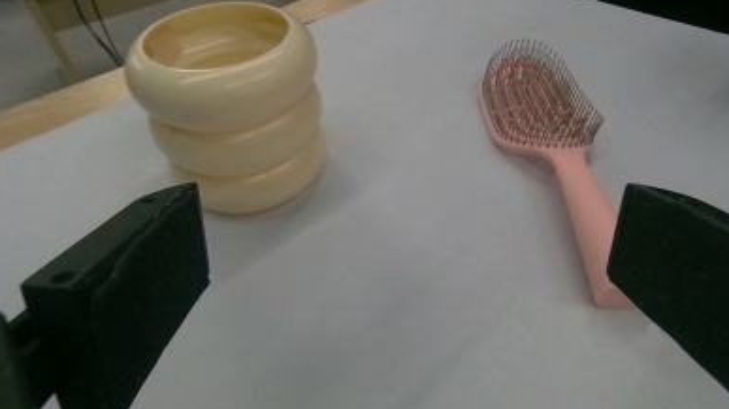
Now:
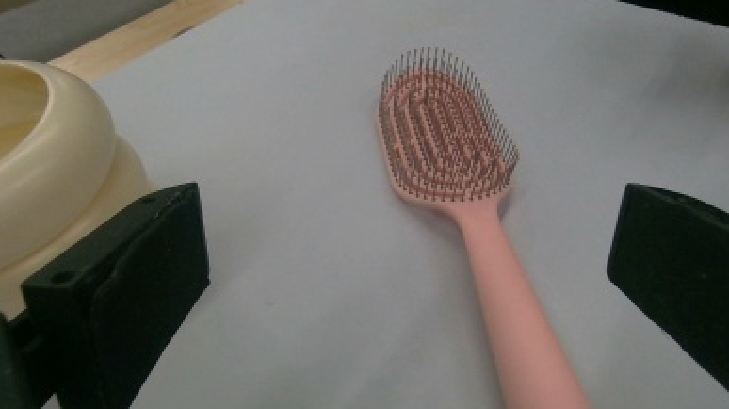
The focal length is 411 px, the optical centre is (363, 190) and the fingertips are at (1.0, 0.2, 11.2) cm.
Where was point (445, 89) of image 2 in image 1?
[539, 72]
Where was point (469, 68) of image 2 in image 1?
[561, 58]
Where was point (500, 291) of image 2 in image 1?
[588, 205]
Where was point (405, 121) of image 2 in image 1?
[505, 94]
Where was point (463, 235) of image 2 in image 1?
[555, 170]
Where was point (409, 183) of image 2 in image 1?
[510, 136]
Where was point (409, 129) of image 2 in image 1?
[508, 99]
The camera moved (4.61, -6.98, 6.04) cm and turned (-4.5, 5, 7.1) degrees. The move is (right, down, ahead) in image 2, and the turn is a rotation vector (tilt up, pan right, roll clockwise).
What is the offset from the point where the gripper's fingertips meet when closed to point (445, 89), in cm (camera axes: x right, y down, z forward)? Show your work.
Match in image 1: (539, 72)
Lens distortion: small
Without the rotation = (539, 72) rotated by (4.5, -5, -7.1) degrees = (485, 22)
Shift in y = 22 - 89 = -67 px
Pixels from centre = 22 - 190 = -168 px
Depth = (focal length × move down - pixels from centre × move ahead) / shift = (411 × (-6.98) - (-168) × 6.04) / (-67) = (-2868.78 - (-1014.72)) / (-67) = -1854.06 / (-67) = 27.7 cm
Right of the camera = (x - centre x) × depth / focal length = (445 - 363) × 27.7 / 411 = 5.5 cm
Down from the camera = (y - centre y) × depth / focal length = (89 - 190) × 27.7 / 411 = -6.8 cm
Offset = (right, down, depth) - fingertips = (5.5, -6.8, 27.7) - (1.0, 0.2, 11.2) = (4.5, -7.0, 16.5) cm
Between the fingers? no
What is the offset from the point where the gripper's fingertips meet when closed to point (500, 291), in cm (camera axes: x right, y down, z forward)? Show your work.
Match in image 1: (588, 205)
Lens distortion: small
Without the rotation = (588, 205) rotated by (4.5, -5, -7.1) degrees = (542, 148)
Shift in y = 148 - 291 = -143 px
Pixels from centre = 148 - 190 = -42 px
Depth = (focal length × move down - pixels from centre × move ahead) / shift = (411 × (-6.98) - (-42) × 6.04) / (-143) = (-2868.78 - (-253.68)) / (-143) = -2615.1 / (-143) = 18.3 cm
Right of the camera = (x - centre x) × depth / focal length = (500 - 363) × 18.3 / 411 = 6.1 cm
Down from the camera = (y - centre y) × depth / focal length = (291 - 190) × 18.3 / 411 = 4.5 cm
Offset = (right, down, depth) - fingertips = (6.1, 4.5, 18.3) - (1.0, 0.2, 11.2) = (5.1, 4.3, 7.1) cm
Between the fingers? no
